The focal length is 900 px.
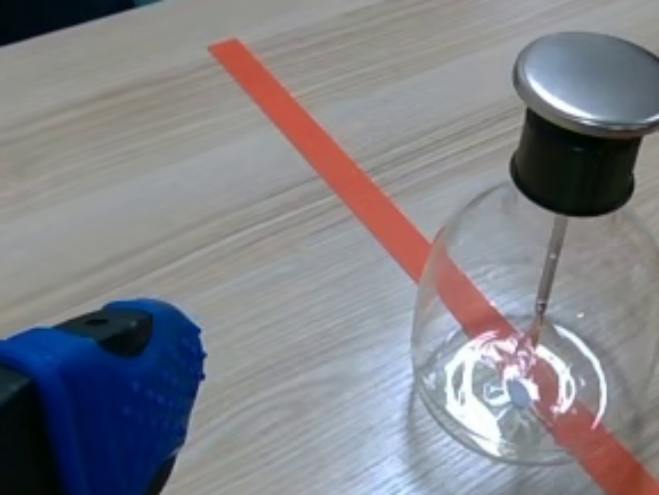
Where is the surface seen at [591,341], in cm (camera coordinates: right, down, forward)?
(8.8, 3.1, 29.3)

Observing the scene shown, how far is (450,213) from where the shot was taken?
439 mm

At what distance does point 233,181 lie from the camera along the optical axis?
46.2 centimetres

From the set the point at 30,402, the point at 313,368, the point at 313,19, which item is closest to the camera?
the point at 30,402

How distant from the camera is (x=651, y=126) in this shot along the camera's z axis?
0.243 metres

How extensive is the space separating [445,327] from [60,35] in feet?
1.141

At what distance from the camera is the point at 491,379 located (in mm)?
310

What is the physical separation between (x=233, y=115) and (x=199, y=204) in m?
0.071

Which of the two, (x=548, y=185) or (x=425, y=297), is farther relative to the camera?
(x=425, y=297)

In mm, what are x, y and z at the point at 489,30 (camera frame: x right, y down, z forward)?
(98, -133, 550)

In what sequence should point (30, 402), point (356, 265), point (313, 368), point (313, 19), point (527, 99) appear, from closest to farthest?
1. point (30, 402)
2. point (527, 99)
3. point (313, 368)
4. point (356, 265)
5. point (313, 19)

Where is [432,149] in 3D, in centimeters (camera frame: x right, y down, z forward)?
(5.5, -5.1, 47.3)

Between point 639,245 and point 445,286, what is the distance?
0.068 metres

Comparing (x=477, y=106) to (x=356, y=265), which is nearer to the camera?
(x=356, y=265)

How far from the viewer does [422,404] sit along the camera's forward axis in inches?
14.11

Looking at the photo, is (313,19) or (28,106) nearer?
(28,106)

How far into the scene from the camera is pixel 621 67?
0.260 meters

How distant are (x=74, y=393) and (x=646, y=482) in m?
0.289

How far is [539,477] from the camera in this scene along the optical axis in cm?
33.4

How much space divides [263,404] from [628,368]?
14.6cm

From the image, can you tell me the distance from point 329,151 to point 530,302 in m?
0.207

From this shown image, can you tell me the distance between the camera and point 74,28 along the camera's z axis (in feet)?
1.849

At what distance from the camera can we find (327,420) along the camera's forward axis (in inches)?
14.11
